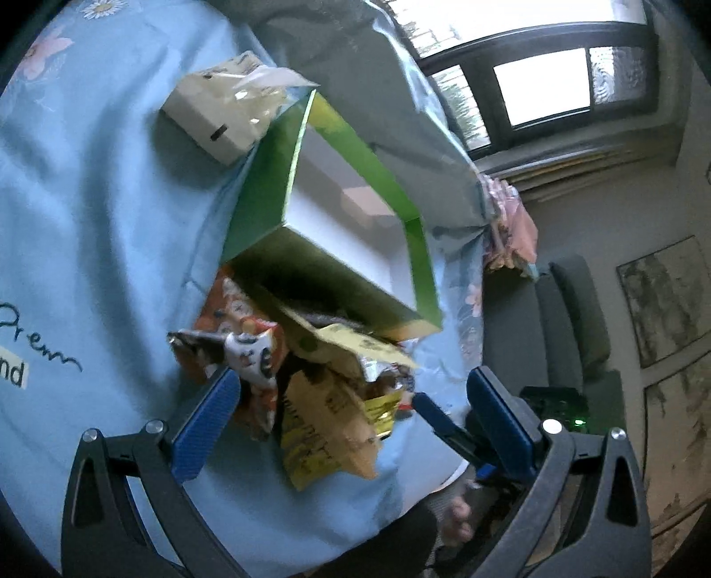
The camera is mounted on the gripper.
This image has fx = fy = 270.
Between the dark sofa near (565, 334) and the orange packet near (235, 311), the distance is 1.239 m.
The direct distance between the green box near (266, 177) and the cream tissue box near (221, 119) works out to 0.067 m.
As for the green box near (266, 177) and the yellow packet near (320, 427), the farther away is the green box.
